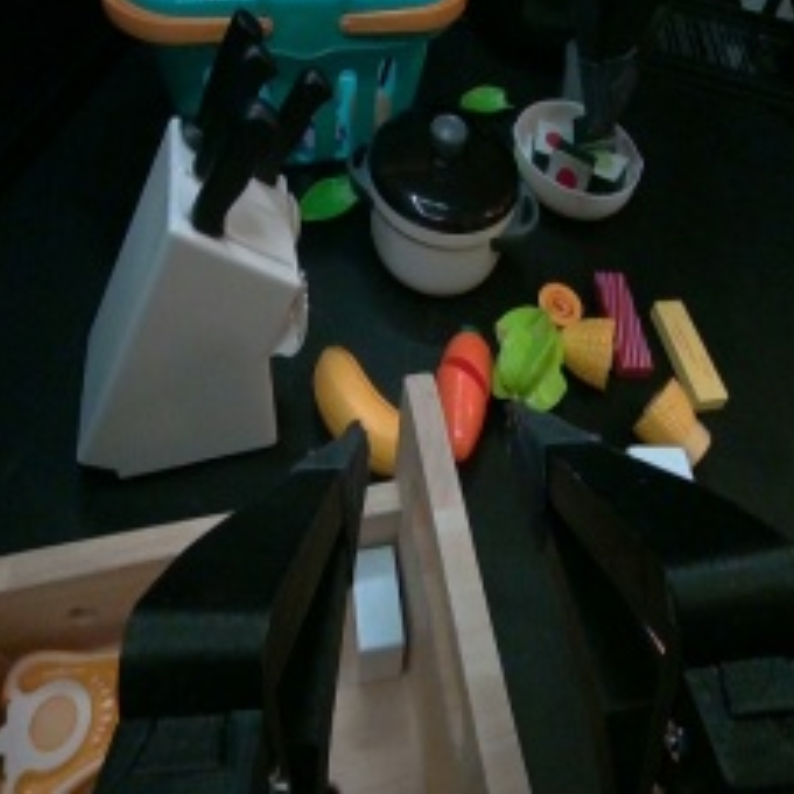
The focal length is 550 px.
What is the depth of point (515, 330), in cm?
35.7
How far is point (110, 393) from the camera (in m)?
0.283
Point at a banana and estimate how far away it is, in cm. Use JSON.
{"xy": [344, 393], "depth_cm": 33.4}
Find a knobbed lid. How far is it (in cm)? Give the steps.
Pixel: (449, 173)
Edges: (372, 173), (515, 173)
Span in pixels = 515 - 372 = 143 px
Real span: about 10.3 cm
Distance from the camera = focal length * real span / span in pixels = 550 * 10.3 / 143 = 39.6 cm
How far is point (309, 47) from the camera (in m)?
0.382
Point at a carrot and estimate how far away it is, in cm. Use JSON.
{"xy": [466, 365], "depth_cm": 34.9}
